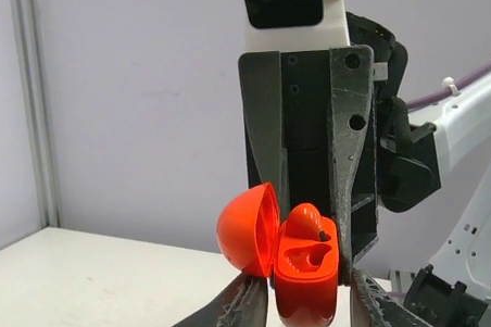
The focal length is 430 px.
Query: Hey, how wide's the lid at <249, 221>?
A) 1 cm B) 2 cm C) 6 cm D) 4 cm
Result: B
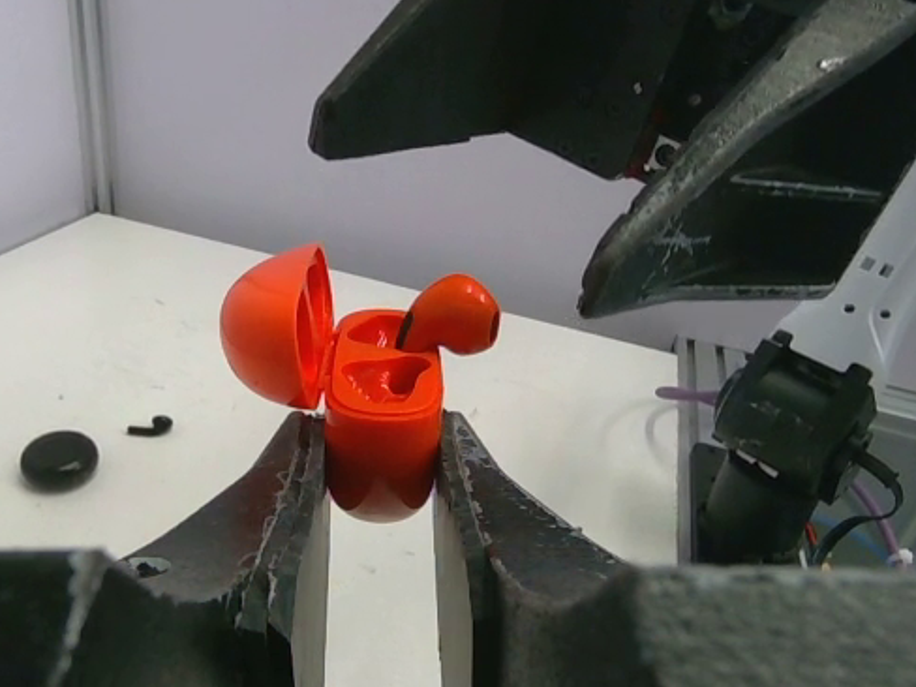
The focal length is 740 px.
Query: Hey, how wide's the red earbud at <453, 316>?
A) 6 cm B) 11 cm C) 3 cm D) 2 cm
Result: D
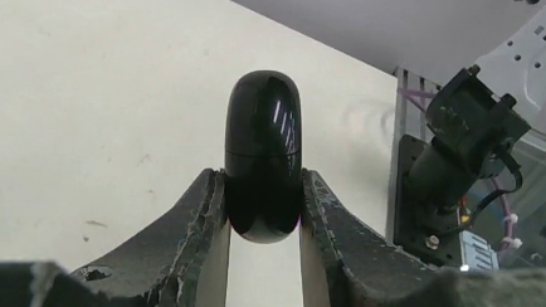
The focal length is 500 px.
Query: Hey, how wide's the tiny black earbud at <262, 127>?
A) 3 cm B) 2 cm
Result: B
